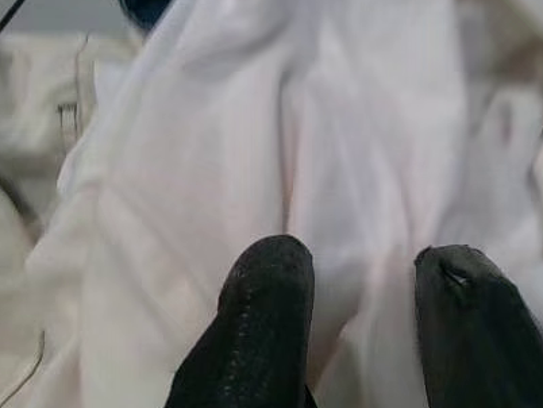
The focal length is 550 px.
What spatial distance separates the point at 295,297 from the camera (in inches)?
3.13

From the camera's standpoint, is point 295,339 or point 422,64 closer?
point 295,339

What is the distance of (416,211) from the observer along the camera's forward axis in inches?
4.76

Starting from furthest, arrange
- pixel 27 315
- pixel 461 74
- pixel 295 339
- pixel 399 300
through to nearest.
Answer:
pixel 27 315 > pixel 461 74 > pixel 399 300 > pixel 295 339

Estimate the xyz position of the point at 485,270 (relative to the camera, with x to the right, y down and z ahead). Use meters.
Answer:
(0.033, 0.010, 0.081)

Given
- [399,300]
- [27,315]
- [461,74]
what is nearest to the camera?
[399,300]

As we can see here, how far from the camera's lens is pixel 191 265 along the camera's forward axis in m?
0.121

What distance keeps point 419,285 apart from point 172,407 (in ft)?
0.159

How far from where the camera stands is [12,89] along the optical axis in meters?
0.270

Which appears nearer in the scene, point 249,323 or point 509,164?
point 249,323

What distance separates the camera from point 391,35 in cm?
14.9

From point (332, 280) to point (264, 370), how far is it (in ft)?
0.152

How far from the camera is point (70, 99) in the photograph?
10.12 inches

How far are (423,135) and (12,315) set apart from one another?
171 mm

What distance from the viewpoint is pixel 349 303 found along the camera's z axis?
109mm

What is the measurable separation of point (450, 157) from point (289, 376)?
78 mm

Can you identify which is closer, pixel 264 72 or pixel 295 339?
pixel 295 339

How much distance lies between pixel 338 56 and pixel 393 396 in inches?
3.64

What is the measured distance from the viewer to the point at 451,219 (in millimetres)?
120

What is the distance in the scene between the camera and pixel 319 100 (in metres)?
0.140

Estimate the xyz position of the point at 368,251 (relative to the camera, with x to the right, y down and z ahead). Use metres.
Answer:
(0.020, 0.010, 0.115)

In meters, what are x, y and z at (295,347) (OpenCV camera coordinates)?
(0.003, 0.019, 0.071)

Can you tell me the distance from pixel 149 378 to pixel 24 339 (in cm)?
12.1
